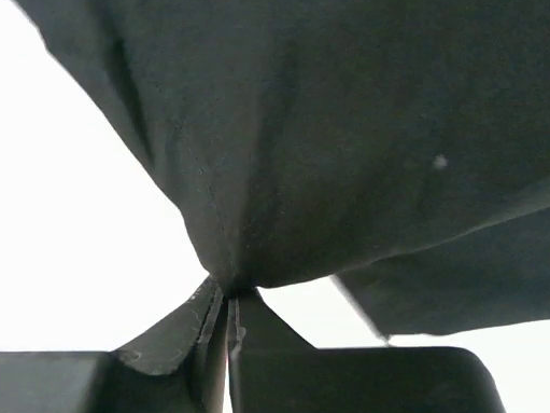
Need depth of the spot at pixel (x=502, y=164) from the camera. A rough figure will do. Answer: 6 inches.
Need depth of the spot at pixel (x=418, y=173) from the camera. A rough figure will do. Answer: 6 inches.
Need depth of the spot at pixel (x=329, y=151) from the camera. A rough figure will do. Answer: 6 inches.
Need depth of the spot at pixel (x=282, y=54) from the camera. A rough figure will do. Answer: 6 inches.
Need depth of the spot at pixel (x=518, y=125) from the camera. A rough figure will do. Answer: 5 inches.
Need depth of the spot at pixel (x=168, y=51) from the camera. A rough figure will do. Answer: 6 inches.
